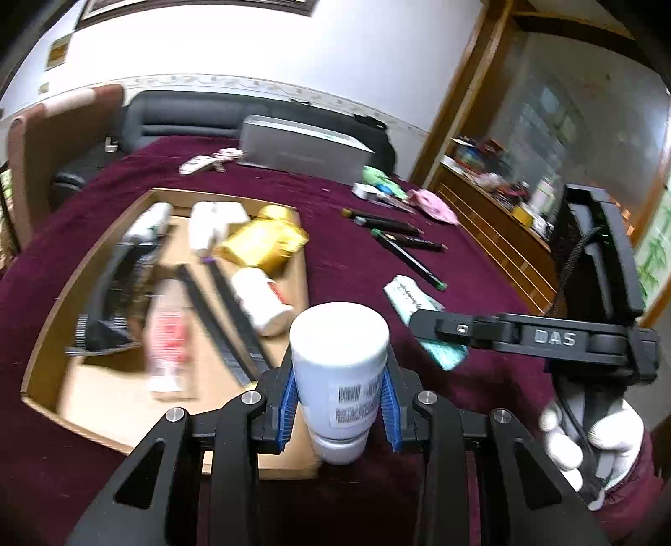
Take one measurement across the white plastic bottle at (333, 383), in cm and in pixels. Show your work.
Real size ≈ 3.2 cm
Edges: (296, 387), (383, 379)
Size in pixels = sqrt((383 - 296)^2 + (387 - 379)^2) = 87 px
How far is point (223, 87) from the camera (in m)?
1.160
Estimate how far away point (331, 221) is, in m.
0.414
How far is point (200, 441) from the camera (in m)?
0.062
